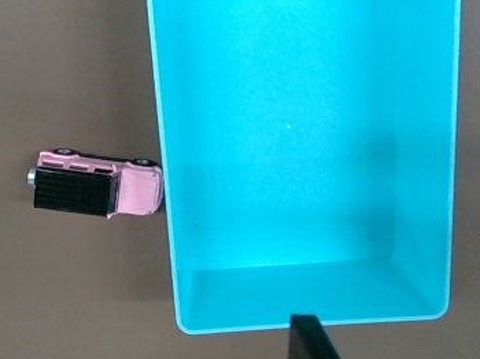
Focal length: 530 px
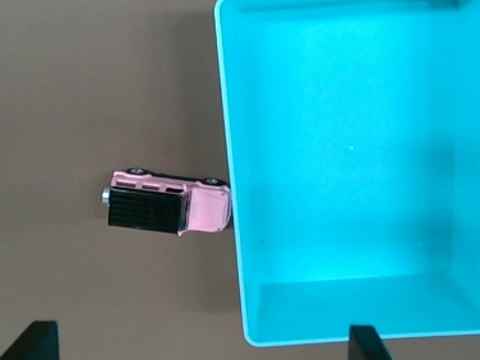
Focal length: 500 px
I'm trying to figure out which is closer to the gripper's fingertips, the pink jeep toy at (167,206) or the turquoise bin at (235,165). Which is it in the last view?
turquoise bin
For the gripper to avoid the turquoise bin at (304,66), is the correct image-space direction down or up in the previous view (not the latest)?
down
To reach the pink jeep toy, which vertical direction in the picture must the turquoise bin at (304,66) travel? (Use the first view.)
down
